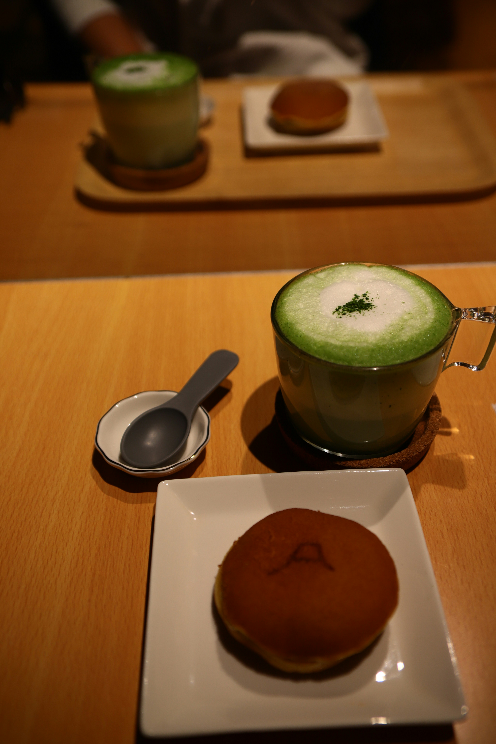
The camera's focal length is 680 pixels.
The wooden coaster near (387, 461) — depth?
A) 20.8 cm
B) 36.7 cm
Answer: B
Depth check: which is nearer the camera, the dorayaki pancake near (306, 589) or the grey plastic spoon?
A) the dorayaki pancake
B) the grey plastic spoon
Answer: A
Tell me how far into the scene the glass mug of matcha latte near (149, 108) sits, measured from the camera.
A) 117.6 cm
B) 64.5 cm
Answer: B
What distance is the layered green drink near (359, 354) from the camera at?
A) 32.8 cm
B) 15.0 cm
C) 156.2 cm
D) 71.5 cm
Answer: A
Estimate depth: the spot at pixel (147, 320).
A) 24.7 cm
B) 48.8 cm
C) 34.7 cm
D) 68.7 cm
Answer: B
